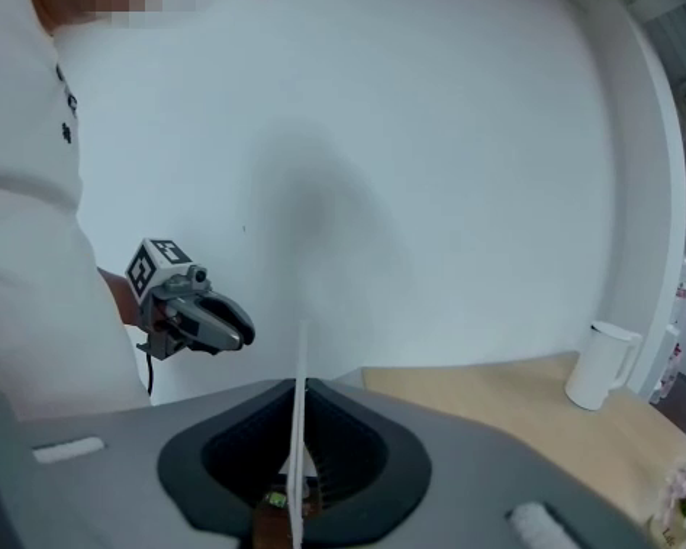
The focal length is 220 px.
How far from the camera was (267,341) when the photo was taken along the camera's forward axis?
23.58 inches

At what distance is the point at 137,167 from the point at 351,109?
670 mm

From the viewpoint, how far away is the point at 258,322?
0.58 meters

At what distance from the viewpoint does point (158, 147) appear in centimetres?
45.7

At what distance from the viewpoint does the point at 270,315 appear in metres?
0.58

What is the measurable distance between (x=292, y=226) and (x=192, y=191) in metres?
0.31

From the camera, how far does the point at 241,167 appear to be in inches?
19.57

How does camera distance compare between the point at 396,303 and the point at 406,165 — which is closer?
the point at 406,165

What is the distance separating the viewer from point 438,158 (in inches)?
20.74

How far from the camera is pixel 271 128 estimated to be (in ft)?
1.58

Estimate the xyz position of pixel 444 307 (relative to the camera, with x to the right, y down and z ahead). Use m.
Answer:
(0.289, 0.093, 0.609)

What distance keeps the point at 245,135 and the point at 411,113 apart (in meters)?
0.43

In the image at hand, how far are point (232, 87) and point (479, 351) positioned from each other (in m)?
1.07

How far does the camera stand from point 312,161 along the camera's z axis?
50.9 centimetres

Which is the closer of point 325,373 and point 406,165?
point 406,165

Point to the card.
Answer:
[299, 413]

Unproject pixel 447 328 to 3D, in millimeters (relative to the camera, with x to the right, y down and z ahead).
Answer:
(309, 154, 623)
